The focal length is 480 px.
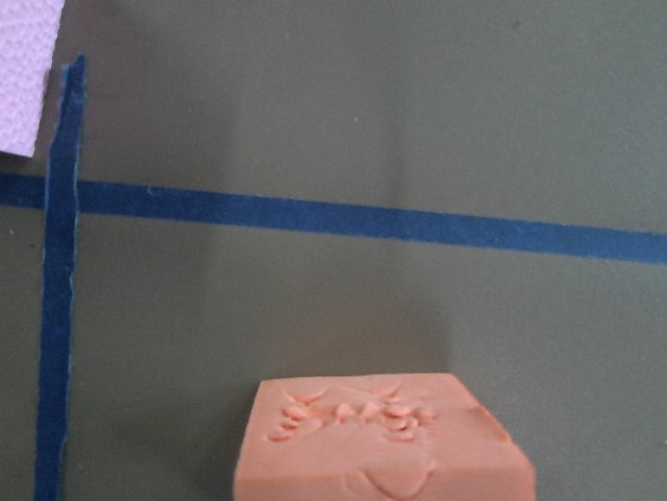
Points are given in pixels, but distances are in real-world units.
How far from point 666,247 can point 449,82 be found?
8.9 cm

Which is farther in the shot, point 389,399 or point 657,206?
point 657,206

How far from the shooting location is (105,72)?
144 millimetres

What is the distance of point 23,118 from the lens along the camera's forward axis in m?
0.135

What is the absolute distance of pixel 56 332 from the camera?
149 millimetres

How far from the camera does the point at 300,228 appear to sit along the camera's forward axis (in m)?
0.150

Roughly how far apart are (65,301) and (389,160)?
0.109m

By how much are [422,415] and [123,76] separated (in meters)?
0.129

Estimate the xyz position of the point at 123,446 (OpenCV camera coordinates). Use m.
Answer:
(-0.067, 0.061, 0.153)

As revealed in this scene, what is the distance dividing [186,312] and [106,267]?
2.8 centimetres

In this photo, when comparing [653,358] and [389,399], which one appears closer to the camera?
[389,399]

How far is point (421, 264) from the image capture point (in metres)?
0.153

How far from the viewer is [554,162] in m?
0.153

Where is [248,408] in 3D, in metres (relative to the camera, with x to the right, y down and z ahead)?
(-0.027, 0.050, 0.154)

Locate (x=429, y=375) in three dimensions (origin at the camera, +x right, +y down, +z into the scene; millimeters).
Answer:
(30, 39, 153)

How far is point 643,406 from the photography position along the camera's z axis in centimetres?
16.1

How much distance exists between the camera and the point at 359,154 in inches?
5.89

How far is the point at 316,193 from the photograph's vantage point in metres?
0.150

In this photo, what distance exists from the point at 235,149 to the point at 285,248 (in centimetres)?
3.4

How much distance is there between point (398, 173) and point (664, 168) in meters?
0.086
